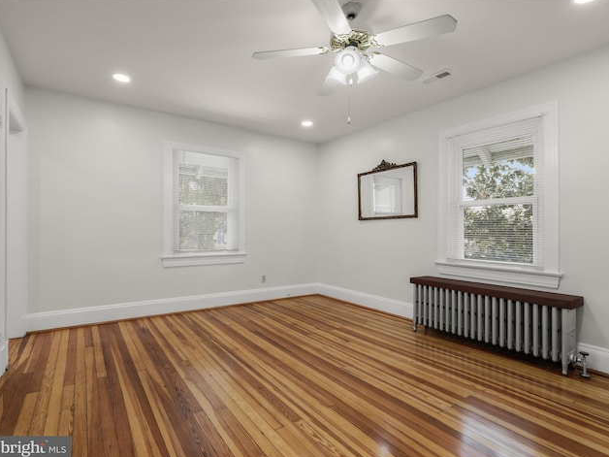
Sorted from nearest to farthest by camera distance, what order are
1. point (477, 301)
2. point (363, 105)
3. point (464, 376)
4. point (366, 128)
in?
1. point (464, 376)
2. point (477, 301)
3. point (363, 105)
4. point (366, 128)

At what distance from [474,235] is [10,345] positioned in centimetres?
489

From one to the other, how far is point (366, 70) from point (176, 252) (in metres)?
3.36

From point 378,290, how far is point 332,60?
3.07 metres

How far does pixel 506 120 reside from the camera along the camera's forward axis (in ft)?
10.8

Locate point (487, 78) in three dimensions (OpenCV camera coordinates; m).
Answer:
(1.84, -1.51, 3.27)

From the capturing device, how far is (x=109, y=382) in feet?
7.97

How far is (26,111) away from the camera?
3539 millimetres

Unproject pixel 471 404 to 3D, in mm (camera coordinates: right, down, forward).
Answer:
(1097, 1151, 2139)

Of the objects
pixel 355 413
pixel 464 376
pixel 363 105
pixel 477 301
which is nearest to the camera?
pixel 355 413

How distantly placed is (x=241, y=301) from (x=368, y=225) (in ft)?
7.34

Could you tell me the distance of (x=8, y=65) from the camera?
2.79 metres

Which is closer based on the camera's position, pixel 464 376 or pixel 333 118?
pixel 464 376

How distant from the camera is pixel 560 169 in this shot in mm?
2929

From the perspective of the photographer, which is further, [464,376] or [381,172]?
[381,172]

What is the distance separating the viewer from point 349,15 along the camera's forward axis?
2.26 m

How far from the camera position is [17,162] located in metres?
3.34

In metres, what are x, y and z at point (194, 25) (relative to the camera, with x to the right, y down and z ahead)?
(-0.84, -1.55, 2.49)

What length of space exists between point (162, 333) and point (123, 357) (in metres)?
0.69

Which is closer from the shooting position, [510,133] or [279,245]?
[510,133]

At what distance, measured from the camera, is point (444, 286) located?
3.46 metres

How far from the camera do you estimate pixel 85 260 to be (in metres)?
3.86

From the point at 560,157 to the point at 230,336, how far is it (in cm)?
363
